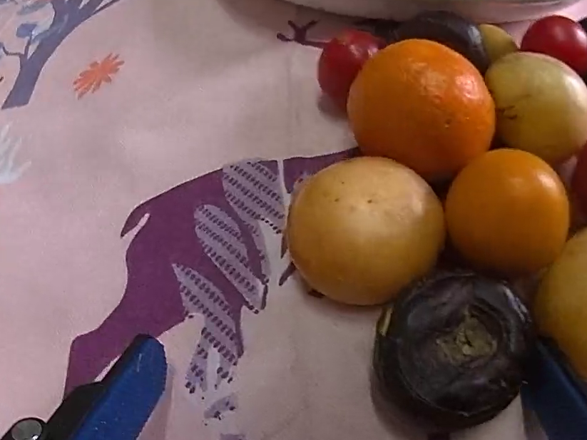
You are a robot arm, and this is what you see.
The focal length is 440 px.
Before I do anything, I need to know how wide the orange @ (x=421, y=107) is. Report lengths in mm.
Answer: 44
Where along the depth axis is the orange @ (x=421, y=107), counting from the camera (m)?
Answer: 0.117
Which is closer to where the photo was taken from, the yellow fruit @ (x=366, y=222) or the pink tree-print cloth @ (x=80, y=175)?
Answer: yellow fruit
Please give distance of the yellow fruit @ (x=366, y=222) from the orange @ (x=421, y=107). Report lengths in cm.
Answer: 3.6
